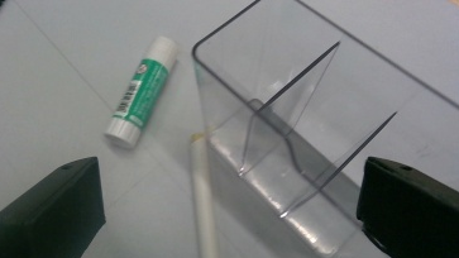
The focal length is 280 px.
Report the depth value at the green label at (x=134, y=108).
20.9 centimetres
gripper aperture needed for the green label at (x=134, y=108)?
2.3 centimetres
